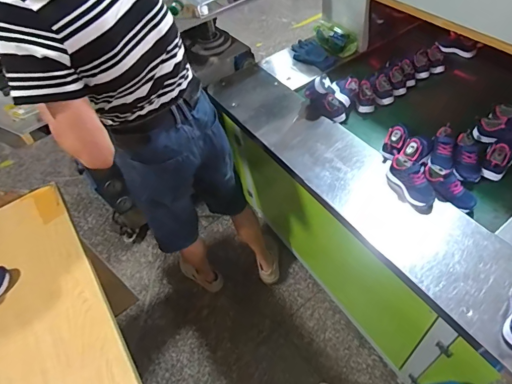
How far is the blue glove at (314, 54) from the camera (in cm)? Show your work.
Opposite edges: (297, 41), (328, 69)
Actual size ≈ 17.1 cm
Apparent size = √((328 − 297)² + (69 − 41)²) = 42 px
Focal length ≈ 350 px
Depth = focal length × actual size ÷ apparent size = 350 × 17.1 ÷ 42 = 142.5 cm
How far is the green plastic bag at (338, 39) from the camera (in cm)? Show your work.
Opposite edges: (314, 25), (355, 51)
Actual size ≈ 20.0 cm
Apparent size = √((355 − 314)² + (51 − 25)²) = 49 px
Depth = focal length × actual size ÷ apparent size = 350 × 20.0 ÷ 49 = 142.9 cm
